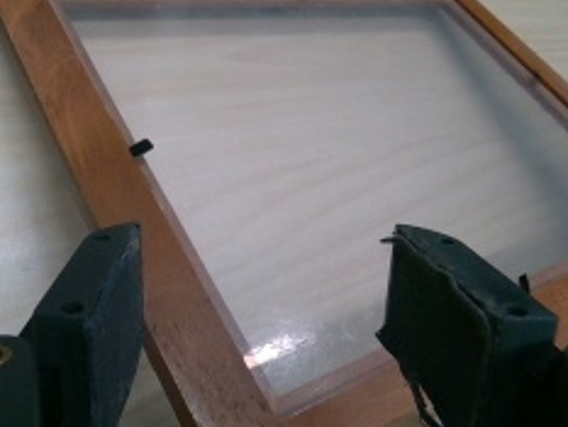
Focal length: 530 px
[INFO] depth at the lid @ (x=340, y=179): 22.2 cm
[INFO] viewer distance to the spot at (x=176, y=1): 21.0 cm
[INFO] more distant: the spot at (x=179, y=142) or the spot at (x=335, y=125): the spot at (x=335, y=125)
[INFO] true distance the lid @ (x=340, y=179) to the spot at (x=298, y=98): 4.1 cm
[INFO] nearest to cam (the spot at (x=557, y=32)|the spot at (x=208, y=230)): the spot at (x=208, y=230)
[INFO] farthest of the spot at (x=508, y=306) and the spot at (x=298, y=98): the spot at (x=298, y=98)
